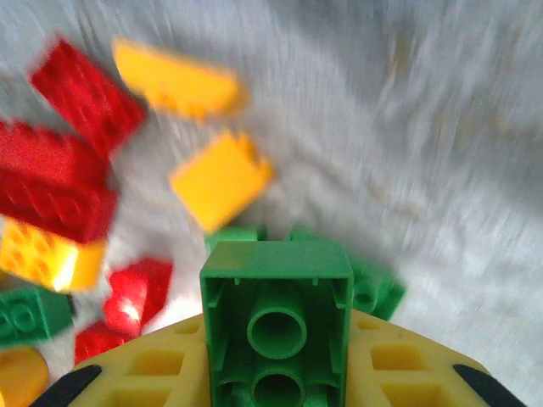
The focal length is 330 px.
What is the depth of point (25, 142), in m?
0.169
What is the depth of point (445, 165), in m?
0.174
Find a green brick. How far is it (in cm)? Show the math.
Location: (35, 313)
Edge pixels: (30, 286), (37, 340)
Span in pixels = sqrt((37 - 30)^2 + (340 - 286)^2) = 54 px
Physical span ≈ 3.2 cm
Depth = focal length * physical span / span in pixels = 330 * 3.2 / 54 = 19.6 cm
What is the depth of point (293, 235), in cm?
17.2
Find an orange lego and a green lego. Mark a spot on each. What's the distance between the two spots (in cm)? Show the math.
Orange lego: at (215, 186), depth ≈ 15.8 cm
Green lego: at (277, 297), depth ≈ 7.1 cm
Difference across the image ≈ 4.0 cm
Depth difference = 15.8 - 7.1 = 8.7 cm
Total distance = sqrt(difference across the image^2 + depth difference^2) = sqrt(4.0^2 + 8.7^2) = 9.6 cm
